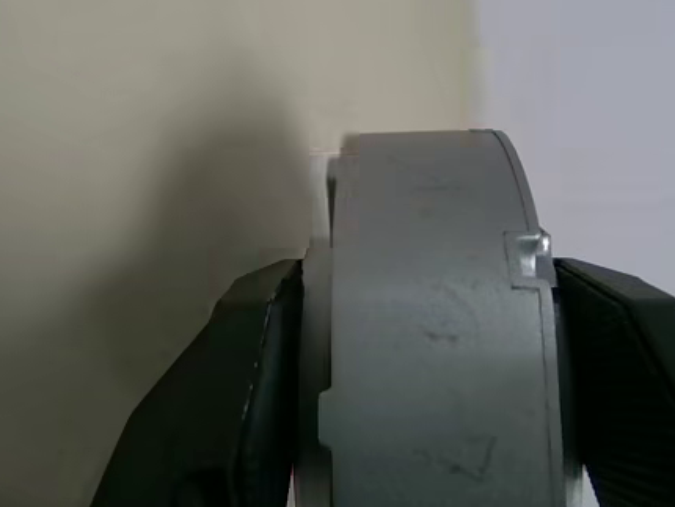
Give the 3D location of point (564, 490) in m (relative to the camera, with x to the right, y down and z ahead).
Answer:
(0.025, 0.026, 0.069)

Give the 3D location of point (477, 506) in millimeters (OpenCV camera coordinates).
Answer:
(15, 28, 68)

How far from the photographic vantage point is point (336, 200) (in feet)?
0.286

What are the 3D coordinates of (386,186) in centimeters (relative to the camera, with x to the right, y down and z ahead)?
(0.7, -1.0, 9.0)

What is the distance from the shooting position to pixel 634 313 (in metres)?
0.070

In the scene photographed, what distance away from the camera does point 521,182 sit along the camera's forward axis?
0.090 m

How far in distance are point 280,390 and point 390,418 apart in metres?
0.013

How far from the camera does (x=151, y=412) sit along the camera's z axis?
0.065 metres

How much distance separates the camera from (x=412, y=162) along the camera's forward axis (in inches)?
3.76

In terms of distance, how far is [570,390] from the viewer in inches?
3.15

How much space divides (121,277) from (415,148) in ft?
0.162

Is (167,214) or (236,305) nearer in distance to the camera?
(236,305)

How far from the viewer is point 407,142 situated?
102mm

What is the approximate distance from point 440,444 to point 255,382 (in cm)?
2.2

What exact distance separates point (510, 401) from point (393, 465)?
15 millimetres

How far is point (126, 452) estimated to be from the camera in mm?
62

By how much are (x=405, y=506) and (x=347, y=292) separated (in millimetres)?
25

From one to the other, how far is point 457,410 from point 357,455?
0.012 metres

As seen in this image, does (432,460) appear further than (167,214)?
No

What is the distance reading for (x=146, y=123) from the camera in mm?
103

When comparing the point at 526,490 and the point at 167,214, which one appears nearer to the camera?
the point at 526,490
